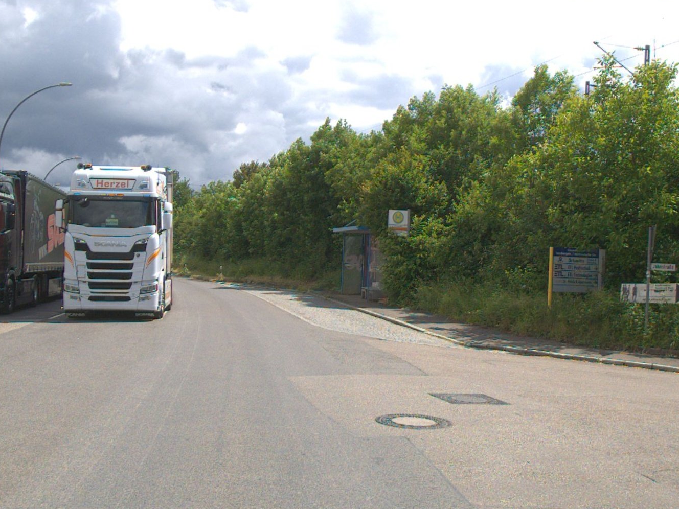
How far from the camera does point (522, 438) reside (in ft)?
25.4

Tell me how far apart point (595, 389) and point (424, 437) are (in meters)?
5.31

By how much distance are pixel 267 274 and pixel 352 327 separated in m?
35.6

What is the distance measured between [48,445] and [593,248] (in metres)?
17.2

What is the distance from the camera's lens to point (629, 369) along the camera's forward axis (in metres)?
15.6

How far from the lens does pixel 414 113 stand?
35.8m

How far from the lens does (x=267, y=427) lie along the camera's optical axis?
7.81 metres

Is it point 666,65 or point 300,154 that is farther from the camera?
point 300,154

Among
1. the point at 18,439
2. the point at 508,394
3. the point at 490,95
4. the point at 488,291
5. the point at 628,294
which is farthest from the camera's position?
the point at 490,95

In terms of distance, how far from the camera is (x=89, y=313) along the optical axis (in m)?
21.3

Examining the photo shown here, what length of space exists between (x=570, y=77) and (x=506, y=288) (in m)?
6.80

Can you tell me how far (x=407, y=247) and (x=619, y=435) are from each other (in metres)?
22.2

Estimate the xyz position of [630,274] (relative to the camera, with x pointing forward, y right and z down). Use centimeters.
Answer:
(2074, 726, 47)

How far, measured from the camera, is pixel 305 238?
4810 cm

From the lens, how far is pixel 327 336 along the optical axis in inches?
715

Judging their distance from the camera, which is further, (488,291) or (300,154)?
(300,154)

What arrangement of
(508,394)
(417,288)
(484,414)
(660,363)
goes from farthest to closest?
(417,288)
(660,363)
(508,394)
(484,414)

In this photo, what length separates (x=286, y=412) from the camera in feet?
28.6

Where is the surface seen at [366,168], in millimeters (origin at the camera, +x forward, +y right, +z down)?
(39107, 1265, -3878)

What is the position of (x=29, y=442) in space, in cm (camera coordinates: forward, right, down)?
(693, -262, 152)

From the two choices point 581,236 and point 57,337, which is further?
point 581,236

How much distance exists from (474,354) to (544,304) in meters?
5.17

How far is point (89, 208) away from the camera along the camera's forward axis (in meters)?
22.7
